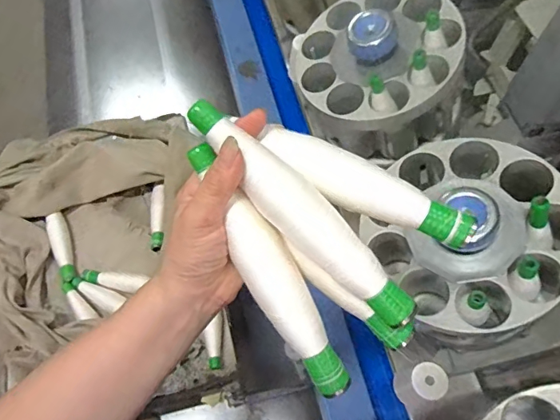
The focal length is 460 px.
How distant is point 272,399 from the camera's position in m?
1.211

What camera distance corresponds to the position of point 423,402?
3.474ft

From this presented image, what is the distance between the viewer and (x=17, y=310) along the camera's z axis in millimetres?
739

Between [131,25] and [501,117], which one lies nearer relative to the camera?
[501,117]

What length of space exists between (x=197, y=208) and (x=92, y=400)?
0.511ft

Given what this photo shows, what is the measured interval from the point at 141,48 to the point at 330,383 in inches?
72.43

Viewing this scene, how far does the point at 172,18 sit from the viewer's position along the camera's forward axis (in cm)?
195.8

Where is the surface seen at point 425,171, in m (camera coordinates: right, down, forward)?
(0.199, -0.053, 0.657)

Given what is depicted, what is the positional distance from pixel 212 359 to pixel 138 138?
49.4cm

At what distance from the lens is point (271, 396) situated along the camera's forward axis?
1206 millimetres

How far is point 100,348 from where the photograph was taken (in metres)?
0.318

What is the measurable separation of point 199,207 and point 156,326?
0.305 ft

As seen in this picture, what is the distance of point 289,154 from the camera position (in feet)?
1.091

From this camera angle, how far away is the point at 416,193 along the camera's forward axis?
327mm

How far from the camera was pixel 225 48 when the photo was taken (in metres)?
1.532

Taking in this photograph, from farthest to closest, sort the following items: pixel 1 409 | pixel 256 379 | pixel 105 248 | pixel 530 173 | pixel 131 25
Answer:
1. pixel 131 25
2. pixel 256 379
3. pixel 105 248
4. pixel 530 173
5. pixel 1 409

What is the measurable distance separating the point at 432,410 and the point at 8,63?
6.031ft

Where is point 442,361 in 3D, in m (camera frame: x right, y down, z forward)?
(0.253, 0.238, 0.744)

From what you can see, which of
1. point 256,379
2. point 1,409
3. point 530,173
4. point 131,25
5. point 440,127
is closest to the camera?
point 1,409

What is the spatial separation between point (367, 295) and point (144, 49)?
5.971 ft

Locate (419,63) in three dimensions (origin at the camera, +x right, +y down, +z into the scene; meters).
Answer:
(0.193, -0.205, 0.669)

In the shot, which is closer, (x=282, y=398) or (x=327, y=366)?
(x=327, y=366)

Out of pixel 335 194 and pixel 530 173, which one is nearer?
pixel 335 194
